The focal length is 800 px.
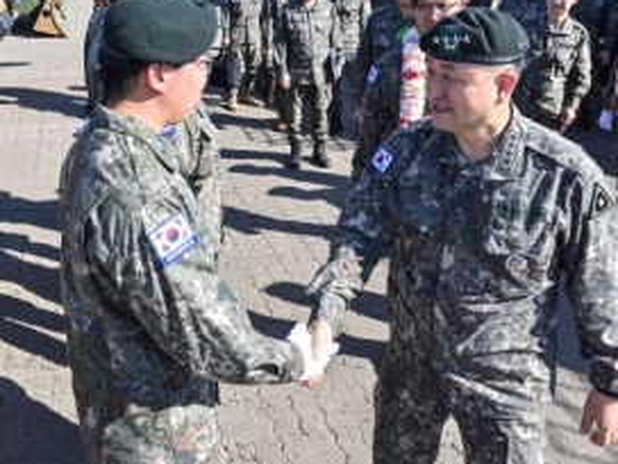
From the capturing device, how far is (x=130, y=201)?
5.34 ft

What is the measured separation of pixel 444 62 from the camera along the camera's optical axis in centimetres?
193

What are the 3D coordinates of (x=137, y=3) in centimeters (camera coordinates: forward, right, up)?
(165, -37, 49)

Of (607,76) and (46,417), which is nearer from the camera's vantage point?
(46,417)

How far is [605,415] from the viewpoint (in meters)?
2.10

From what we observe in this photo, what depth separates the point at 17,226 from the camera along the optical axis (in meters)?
5.49

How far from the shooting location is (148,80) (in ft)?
5.62

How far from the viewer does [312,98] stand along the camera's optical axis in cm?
682

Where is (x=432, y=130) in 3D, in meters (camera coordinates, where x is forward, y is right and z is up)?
(2.19, 0.34, 0.28)

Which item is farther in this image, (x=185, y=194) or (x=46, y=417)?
(x=46, y=417)

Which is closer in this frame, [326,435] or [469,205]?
[469,205]

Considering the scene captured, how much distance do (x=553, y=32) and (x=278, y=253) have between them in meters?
2.44

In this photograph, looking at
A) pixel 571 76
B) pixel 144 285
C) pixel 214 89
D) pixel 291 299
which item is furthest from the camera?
pixel 214 89

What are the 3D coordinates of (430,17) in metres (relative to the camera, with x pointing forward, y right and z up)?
(3.76, 0.58, 1.03)

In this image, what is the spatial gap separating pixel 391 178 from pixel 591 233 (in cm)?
53

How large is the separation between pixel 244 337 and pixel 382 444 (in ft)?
3.21

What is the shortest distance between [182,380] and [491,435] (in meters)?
0.83

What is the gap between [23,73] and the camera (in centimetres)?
1071

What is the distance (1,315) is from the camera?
431 centimetres

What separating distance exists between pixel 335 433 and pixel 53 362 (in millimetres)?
1432

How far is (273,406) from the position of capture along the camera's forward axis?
3626 mm

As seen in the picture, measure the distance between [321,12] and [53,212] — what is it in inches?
109

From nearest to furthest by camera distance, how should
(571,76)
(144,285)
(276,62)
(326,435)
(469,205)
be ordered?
1. (144,285)
2. (469,205)
3. (326,435)
4. (571,76)
5. (276,62)
